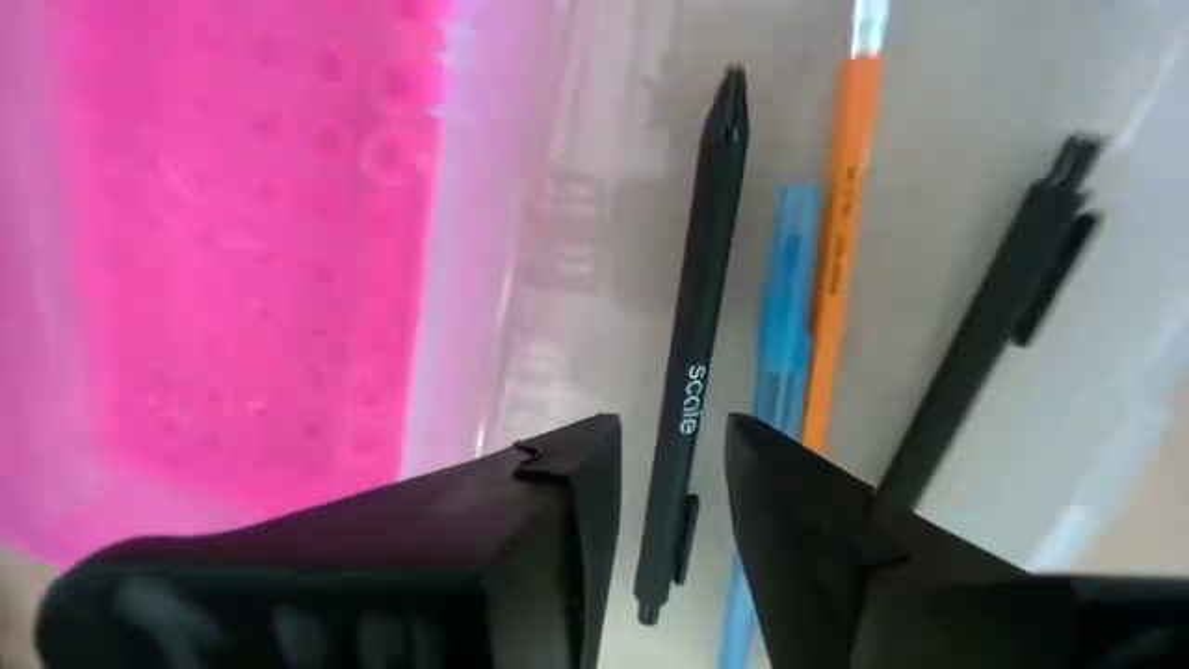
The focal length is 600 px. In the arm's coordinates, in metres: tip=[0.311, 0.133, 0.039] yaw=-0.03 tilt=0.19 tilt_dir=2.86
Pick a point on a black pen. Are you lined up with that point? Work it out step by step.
Black pen: pixel (693, 344)
Spot straight below the gripper: (670, 378)
Offset right in the image ≈ 0.006 m
Offset up in the image ≈ 0.008 m
Image right, in the arm's axes = (cos(yaw), sin(yaw)) = (cos(-0.03), sin(-0.03)) = (1.000, -0.030)
Image up, in the arm's axes = (-sin(yaw), cos(yaw)) = (0.030, 1.000)
Move = offset right × image right + offset up × image up = 0.006 × (1.000, -0.030) + 0.008 × (0.030, 1.000) = (0.006, 0.008) m
Target = tip + move = (0.311, 0.133) + (0.006, 0.008) = (0.317, 0.141) m
Length of the move = √(0.006² + 0.008²) = 0.010 m
Lined up (within 0.02 m)? 0.010 < 0.02, so yes
